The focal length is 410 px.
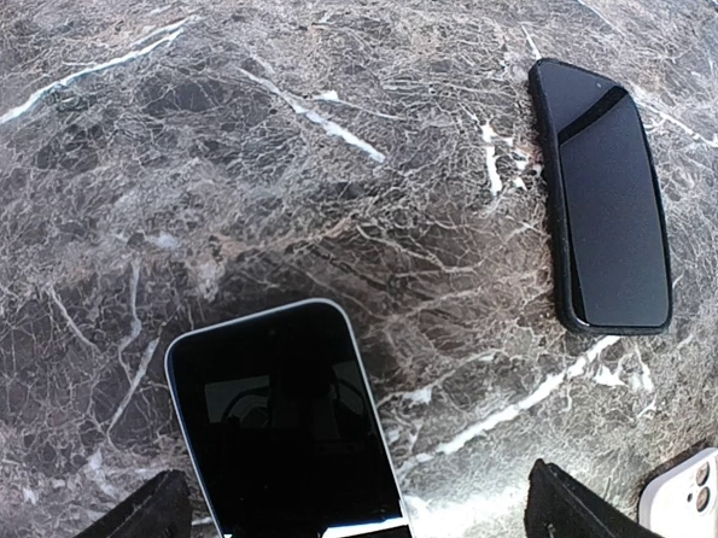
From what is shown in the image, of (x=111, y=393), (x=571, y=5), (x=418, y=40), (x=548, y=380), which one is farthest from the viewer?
(x=571, y=5)

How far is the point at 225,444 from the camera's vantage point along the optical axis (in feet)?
0.446

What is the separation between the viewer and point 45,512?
122 millimetres

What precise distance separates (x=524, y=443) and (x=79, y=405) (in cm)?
18.9

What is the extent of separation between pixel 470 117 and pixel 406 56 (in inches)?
1.85

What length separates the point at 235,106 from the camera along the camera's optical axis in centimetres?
17.6

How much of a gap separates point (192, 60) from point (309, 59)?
0.195 ft

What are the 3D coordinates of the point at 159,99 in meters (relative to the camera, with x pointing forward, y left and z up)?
(0.172, 0.095, 0.082)

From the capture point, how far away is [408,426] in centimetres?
15.4

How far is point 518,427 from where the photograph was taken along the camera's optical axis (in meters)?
0.160

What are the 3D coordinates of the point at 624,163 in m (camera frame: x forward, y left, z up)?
(0.188, -0.143, 0.057)

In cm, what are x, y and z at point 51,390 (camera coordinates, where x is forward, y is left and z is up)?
(13.6, 13.0, -5.1)

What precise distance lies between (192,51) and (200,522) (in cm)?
21.8

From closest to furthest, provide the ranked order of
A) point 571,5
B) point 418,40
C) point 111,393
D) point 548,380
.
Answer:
point 111,393 < point 548,380 < point 418,40 < point 571,5

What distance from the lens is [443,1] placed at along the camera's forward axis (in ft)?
0.694

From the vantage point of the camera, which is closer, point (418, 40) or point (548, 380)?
point (548, 380)

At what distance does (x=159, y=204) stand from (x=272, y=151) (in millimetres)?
54

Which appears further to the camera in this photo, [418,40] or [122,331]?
[418,40]

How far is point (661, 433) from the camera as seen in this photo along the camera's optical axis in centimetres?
16.8

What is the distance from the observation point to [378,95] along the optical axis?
18.7cm

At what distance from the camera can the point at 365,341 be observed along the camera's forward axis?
160 millimetres

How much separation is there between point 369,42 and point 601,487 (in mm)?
252
